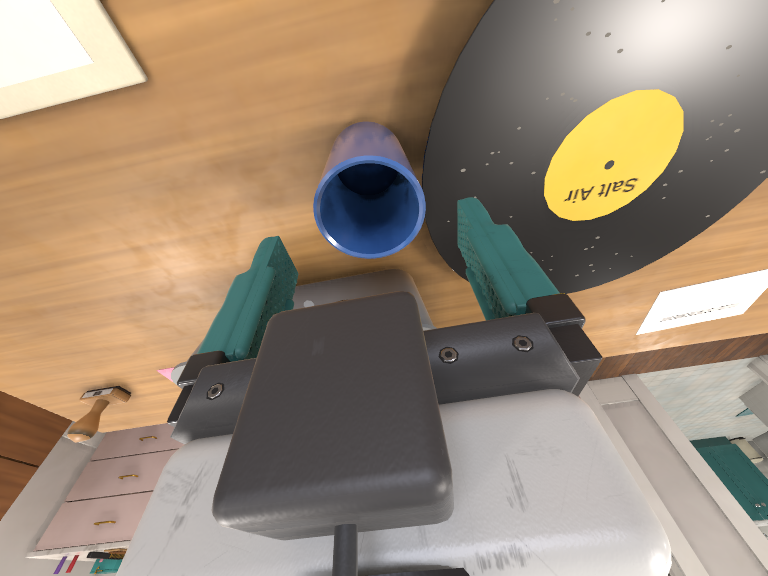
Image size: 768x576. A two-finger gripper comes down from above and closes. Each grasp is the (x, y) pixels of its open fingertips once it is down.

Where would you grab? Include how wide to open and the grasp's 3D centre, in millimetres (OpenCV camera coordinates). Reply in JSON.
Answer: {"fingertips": [[314, 164], [419, 160]], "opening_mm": 90, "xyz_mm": [-14, -107, 240]}

